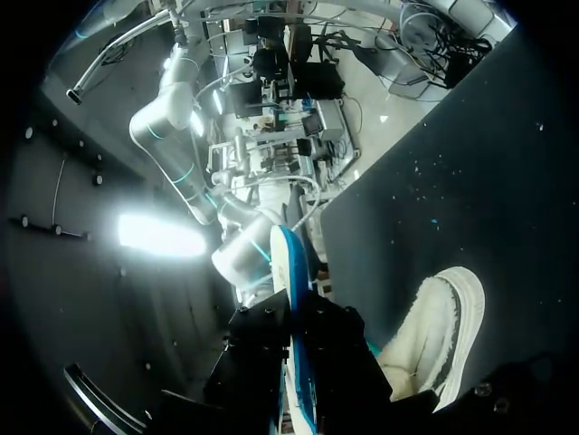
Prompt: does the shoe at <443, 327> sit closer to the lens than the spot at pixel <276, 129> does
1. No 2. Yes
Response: 2.

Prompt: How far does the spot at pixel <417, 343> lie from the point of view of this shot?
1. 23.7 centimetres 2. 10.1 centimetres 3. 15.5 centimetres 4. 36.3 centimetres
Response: 3.

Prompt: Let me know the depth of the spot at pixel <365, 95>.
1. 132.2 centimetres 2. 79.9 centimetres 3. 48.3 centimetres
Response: 1.

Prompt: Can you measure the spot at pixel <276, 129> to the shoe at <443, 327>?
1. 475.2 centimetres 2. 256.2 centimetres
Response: 2.

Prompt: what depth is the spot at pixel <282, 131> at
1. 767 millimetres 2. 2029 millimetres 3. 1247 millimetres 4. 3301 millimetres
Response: 2.

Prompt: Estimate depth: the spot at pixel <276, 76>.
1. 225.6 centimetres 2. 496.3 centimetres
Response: 1.

